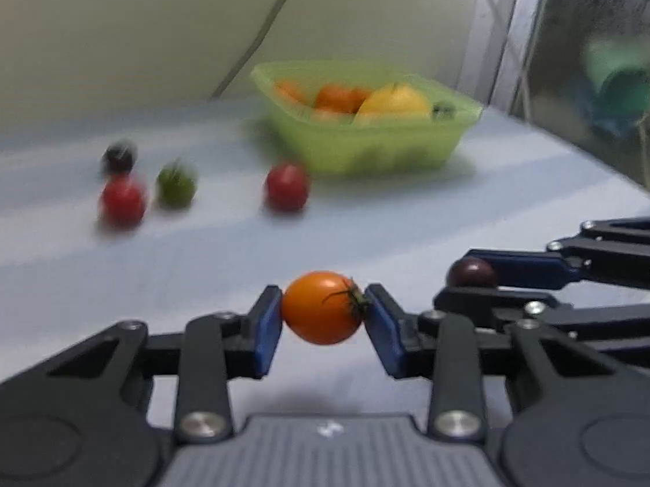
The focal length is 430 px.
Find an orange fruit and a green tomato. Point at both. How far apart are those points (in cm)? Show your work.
Orange fruit: pixel (321, 305), depth ≈ 13.9 cm
Green tomato: pixel (176, 182), depth ≈ 26.3 cm
Difference across the image ≈ 10.5 cm
Depth difference = 26.3 - 13.9 = 12.4 cm
Total distance = √(difference across the image² + depth difference²) = √(10.5² + 12.4²) = 16.2 cm
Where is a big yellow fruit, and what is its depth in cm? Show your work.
Pixel: (395, 99)
Opposite edges: (366, 99), (428, 100)
Apparent size = √((428 - 366)² + (100 - 99)²) = 62 px
Real size ≈ 5.2 cm
Depth = focal length · real size / apparent size = 430 · 5.2 / 62 = 36.1 cm
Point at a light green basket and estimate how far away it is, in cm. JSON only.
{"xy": [340, 149], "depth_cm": 30.9}
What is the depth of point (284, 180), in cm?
27.6
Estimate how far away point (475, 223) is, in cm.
29.9
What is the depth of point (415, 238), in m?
0.276
